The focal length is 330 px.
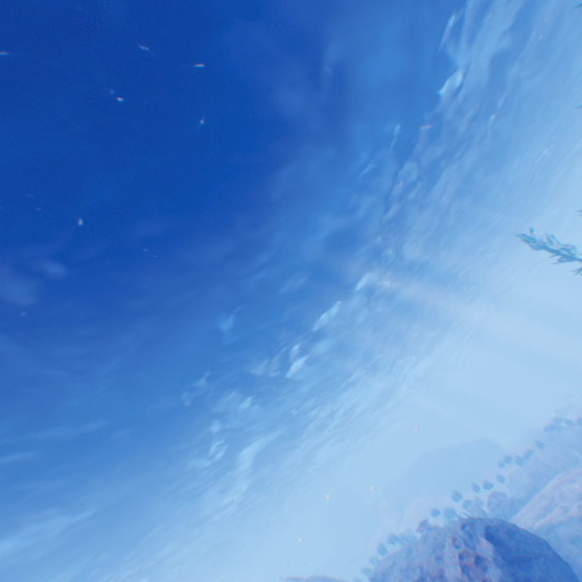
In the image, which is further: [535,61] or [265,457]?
[265,457]

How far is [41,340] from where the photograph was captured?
8.42 metres

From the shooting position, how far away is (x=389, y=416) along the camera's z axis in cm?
4886

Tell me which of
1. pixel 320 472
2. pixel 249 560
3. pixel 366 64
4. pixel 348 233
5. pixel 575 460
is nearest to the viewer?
pixel 366 64

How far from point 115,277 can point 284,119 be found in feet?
20.3

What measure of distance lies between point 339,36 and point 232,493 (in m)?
28.9

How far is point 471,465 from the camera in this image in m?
37.4

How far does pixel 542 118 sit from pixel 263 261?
737 inches

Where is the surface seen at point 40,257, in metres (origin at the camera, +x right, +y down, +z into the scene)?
(-5.59, -0.74, 7.28)

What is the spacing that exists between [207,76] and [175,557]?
33858 millimetres

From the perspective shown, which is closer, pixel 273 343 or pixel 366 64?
pixel 366 64

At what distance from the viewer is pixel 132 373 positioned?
11174 mm

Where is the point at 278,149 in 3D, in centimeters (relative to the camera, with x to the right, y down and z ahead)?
(-37, -398, 958)

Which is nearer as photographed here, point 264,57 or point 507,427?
point 264,57

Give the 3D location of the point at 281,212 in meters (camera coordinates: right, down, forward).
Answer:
(-0.33, -2.57, 11.10)

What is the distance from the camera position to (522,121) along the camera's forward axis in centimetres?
1807

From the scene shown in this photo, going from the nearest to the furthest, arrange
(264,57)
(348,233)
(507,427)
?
(264,57) < (348,233) < (507,427)

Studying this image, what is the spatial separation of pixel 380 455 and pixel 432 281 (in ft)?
204

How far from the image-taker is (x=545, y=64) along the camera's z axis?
16.0 metres

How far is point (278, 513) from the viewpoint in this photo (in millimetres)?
42424

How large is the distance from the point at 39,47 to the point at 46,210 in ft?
9.40

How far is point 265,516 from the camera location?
3884cm

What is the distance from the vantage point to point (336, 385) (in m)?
25.4
